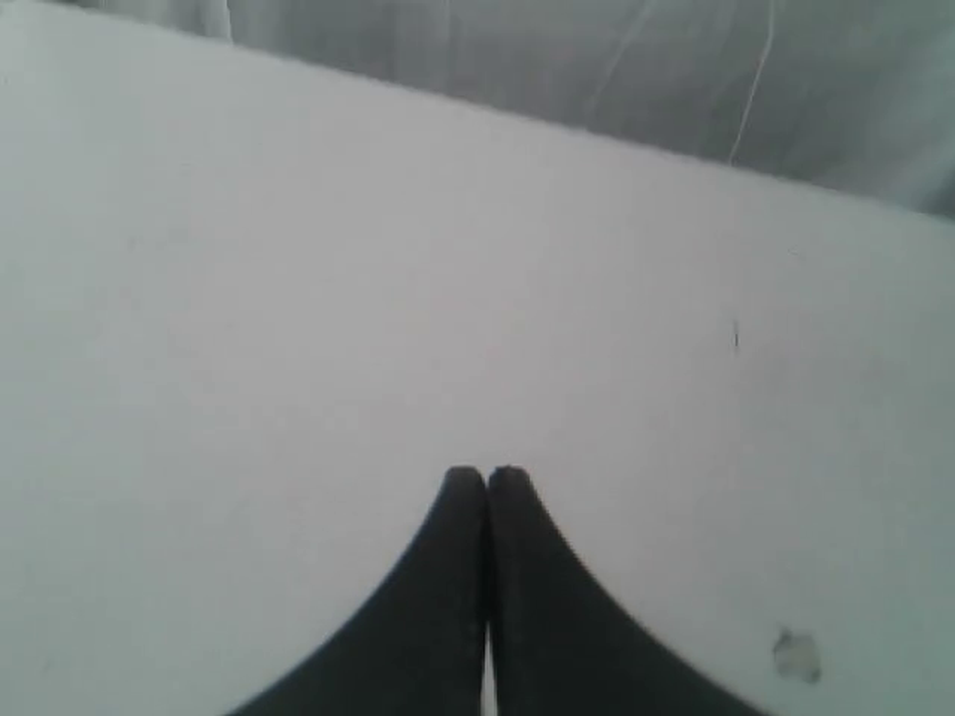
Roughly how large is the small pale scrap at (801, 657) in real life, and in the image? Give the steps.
Physical size ≈ 1.9 cm
Opposite edges: (773, 651), (819, 661)
Size in pixels = √((819 − 773)² + (661 − 651)²) = 47 px
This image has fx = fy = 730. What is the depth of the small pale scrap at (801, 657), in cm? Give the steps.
Distance from the camera = focal length × physical size ÷ size in pixels = 730 × 1.9 ÷ 47 = 29.5 cm
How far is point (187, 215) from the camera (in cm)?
47.6
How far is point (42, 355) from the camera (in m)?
0.367
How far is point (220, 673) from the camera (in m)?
0.260
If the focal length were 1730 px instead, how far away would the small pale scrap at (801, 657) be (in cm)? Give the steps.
Distance from the camera = focal length × physical size ÷ size in pixels = 1730 × 1.9 ÷ 47 = 69.9 cm
